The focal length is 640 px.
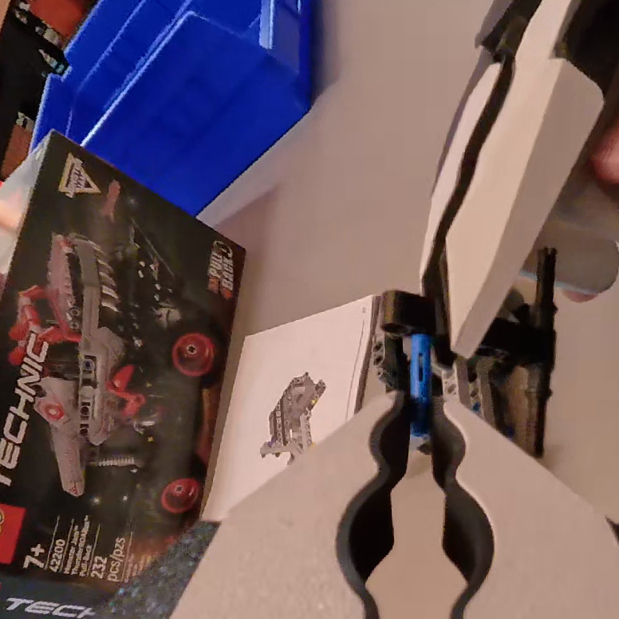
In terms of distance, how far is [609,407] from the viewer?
23.3cm

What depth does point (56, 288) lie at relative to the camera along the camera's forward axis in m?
0.417

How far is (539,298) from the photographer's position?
16.2cm

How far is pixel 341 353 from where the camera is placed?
375 millimetres
